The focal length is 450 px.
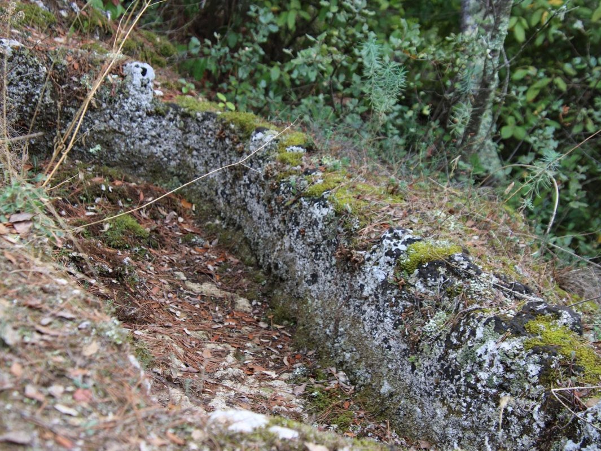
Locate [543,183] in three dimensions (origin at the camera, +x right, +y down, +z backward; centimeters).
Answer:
(180, -31, -333)

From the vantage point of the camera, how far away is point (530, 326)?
2.46 m

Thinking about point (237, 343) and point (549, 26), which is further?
point (549, 26)

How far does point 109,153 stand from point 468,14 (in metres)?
4.20

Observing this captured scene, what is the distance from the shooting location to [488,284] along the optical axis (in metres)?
2.72

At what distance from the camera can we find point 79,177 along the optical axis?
384 centimetres

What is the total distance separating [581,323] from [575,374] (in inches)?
20.9

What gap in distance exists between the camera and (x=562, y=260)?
409 cm

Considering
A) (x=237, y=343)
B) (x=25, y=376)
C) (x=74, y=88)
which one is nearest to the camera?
(x=25, y=376)

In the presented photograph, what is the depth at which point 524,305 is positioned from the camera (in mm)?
2613

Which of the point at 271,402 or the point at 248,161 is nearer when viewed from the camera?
the point at 271,402

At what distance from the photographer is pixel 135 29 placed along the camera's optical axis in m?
5.33

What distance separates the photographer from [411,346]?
2.72 m

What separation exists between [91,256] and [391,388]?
225 cm

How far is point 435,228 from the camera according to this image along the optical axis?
328 cm

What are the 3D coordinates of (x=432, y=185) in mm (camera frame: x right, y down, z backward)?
(1236, -369, -4209)

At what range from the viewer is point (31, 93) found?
4093 millimetres

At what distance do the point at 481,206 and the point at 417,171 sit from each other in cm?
95

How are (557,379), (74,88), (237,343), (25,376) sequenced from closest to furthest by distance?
(25,376) → (557,379) → (237,343) → (74,88)

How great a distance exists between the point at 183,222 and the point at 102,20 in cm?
250

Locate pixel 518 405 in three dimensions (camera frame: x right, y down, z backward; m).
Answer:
(1.09, 0.89, -2.24)

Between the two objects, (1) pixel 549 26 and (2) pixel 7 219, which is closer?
(2) pixel 7 219

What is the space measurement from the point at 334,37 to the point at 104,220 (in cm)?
320
